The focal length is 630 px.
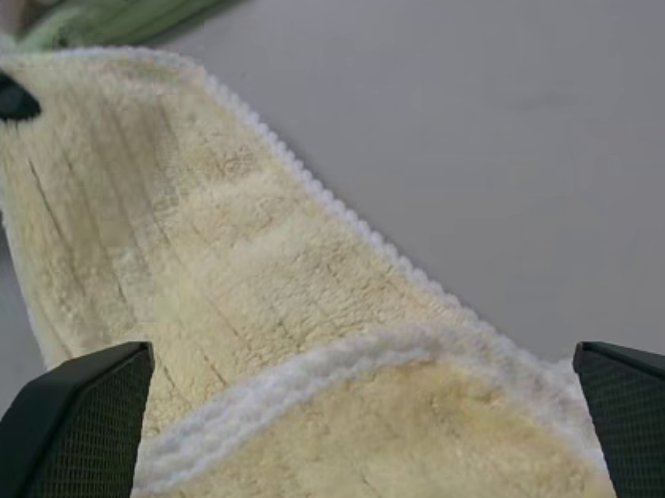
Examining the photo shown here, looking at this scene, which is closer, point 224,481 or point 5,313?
point 224,481

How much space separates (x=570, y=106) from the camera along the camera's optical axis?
265 millimetres

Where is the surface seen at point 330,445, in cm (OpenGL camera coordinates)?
(-0.1, -4.9, -15.3)

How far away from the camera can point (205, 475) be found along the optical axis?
5.77 inches

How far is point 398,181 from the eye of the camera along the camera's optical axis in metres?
0.246

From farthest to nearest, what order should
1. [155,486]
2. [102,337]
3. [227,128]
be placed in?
[227,128] > [102,337] > [155,486]

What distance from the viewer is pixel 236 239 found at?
231 millimetres

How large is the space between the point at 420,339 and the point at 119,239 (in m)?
0.128

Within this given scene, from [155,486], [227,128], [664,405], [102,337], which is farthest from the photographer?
[227,128]

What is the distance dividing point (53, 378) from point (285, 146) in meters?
0.204

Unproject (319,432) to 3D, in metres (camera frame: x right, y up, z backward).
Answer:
(-0.003, -0.046, -0.155)

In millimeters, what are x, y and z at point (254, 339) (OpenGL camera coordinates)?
(-24, -28, -193)

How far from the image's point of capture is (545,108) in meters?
0.267

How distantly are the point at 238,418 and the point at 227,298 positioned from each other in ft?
0.200

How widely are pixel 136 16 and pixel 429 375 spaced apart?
325 mm

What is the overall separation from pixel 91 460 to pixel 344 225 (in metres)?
0.163

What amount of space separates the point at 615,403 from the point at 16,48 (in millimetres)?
416

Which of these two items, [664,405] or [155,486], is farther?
[155,486]

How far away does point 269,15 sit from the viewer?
394 millimetres

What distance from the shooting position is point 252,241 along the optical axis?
22.9 cm

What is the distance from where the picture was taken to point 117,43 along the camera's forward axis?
15.52 inches

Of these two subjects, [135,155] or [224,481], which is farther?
[135,155]

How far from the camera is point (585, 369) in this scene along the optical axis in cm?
10.1
